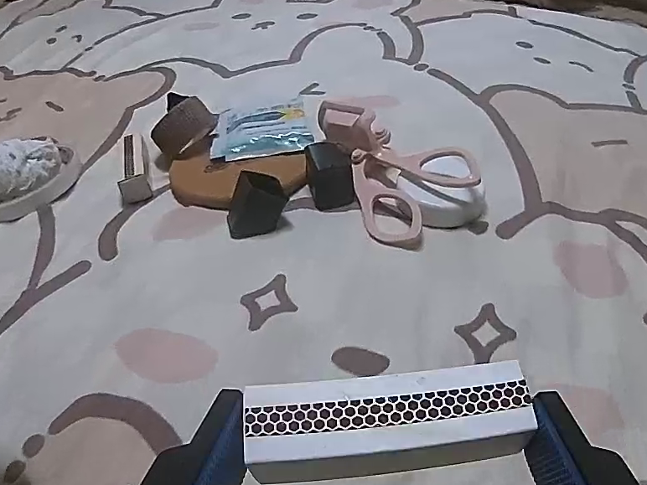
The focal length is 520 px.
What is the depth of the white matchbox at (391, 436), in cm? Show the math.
Actual span ≈ 2.1 cm
Opposite edges: (386, 375), (395, 471)
Span in pixels = √((395 − 386)² + (471 − 375)²) = 96 px
Depth = focal length × actual span ÷ span in pixels = 520 × 2.1 ÷ 96 = 11.4 cm
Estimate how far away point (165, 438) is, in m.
0.177
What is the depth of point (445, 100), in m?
0.400
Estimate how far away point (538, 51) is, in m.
0.507
